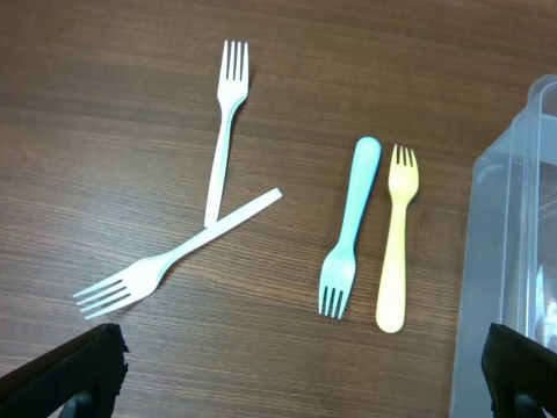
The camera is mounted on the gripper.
Query: What's the lateral misalignment of the yellow fork relative to the jaws?
[a] right by 73 mm
[b] left by 73 mm
Result: a
Query: Robot, how far forward along the tool axis is the yellow fork from your fingertips?
[a] 196 mm
[b] 325 mm
Result: a
